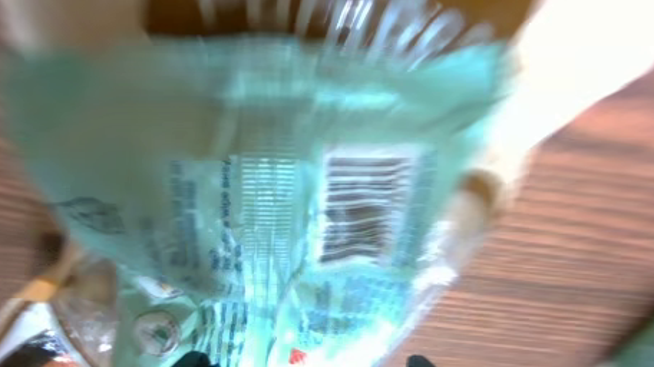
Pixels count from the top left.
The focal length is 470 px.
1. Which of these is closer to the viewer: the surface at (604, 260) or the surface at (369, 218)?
surface at (369, 218)
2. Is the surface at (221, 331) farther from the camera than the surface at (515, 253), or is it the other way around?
surface at (515, 253)
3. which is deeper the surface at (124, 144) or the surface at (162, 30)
surface at (162, 30)
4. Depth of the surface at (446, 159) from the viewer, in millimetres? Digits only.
92
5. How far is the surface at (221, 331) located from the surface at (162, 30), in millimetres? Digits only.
73
